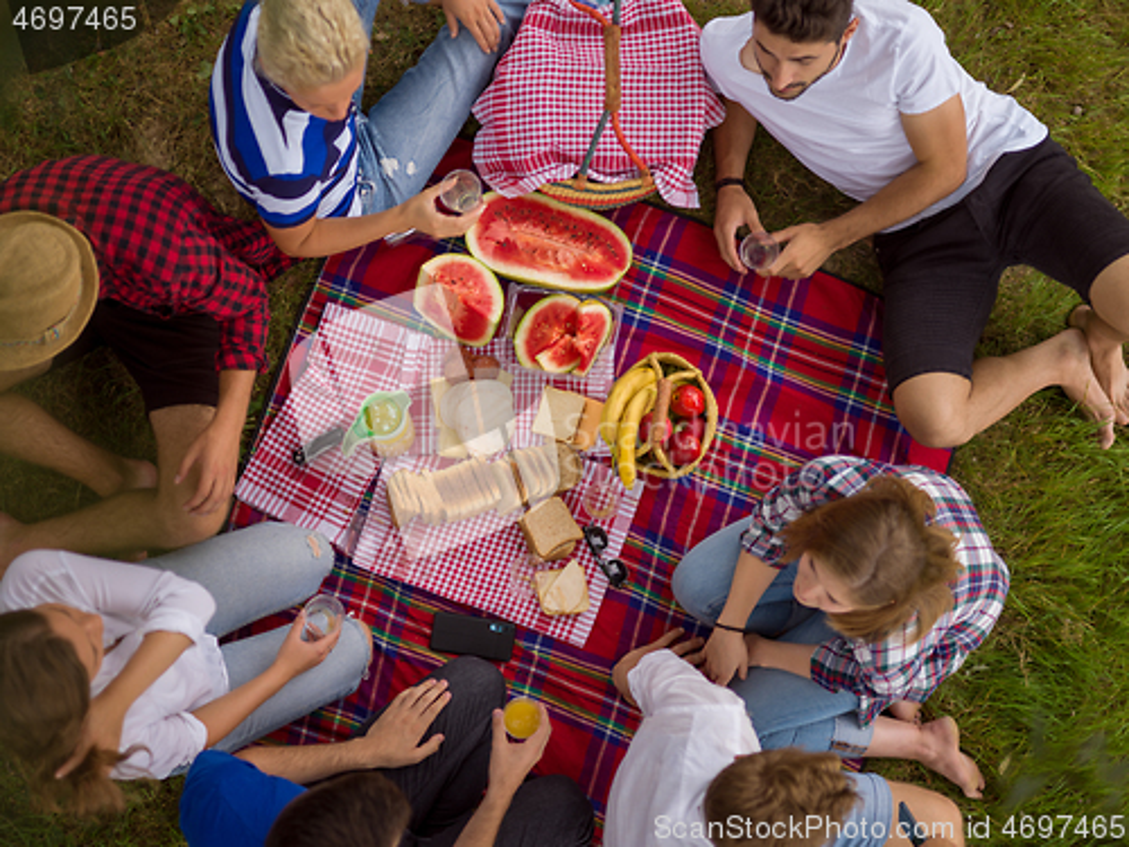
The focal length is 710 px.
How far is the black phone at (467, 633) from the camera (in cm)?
328.1
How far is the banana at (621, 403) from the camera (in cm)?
319.9
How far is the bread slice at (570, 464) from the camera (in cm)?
329.9
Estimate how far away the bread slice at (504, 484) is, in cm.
327.9
